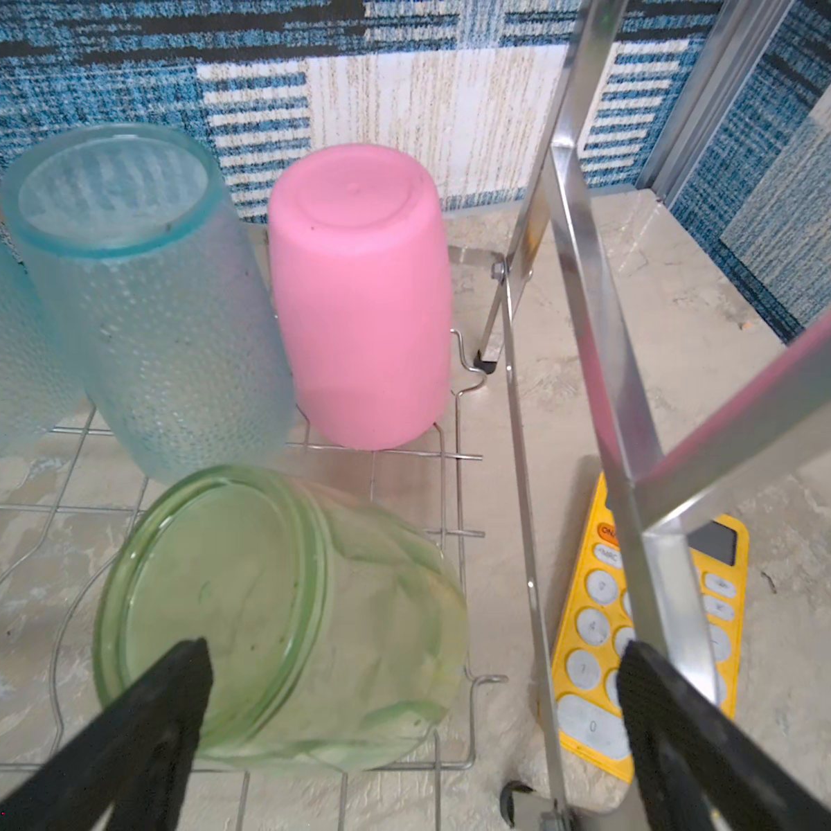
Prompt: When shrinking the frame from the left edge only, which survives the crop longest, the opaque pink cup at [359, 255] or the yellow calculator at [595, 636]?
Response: the yellow calculator

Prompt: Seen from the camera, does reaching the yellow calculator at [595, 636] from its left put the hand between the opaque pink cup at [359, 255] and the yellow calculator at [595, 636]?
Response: yes

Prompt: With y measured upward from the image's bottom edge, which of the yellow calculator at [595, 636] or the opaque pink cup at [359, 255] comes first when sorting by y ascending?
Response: the yellow calculator

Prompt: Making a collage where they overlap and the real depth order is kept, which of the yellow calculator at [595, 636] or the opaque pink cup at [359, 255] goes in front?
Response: the opaque pink cup

